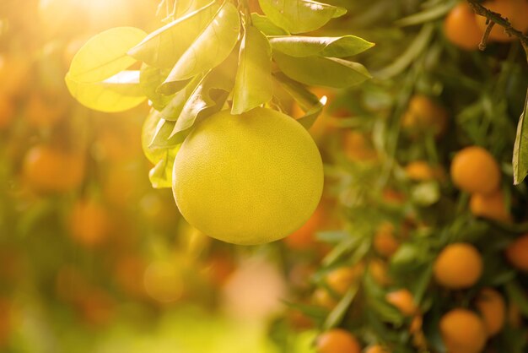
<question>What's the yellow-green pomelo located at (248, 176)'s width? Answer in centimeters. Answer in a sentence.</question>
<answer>Edge to edge, the yellow-green pomelo located at (248, 176) spans 13.7 cm.</answer>
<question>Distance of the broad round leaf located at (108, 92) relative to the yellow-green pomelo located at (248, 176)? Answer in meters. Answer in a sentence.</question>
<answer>The actual distance between the yellow-green pomelo located at (248, 176) and the broad round leaf located at (108, 92) is close to 0.202 m.</answer>
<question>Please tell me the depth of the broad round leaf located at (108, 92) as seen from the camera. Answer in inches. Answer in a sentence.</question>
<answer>Relative to the camera, the broad round leaf located at (108, 92) sits at a depth of 40.9 in.</answer>
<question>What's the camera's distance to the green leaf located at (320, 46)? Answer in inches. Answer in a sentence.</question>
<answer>The green leaf located at (320, 46) lies at roughly 36.8 in from the camera.</answer>
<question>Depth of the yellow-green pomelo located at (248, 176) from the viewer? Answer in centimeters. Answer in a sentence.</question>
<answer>From where the picture was taken, the yellow-green pomelo located at (248, 176) is about 92.5 cm away.</answer>
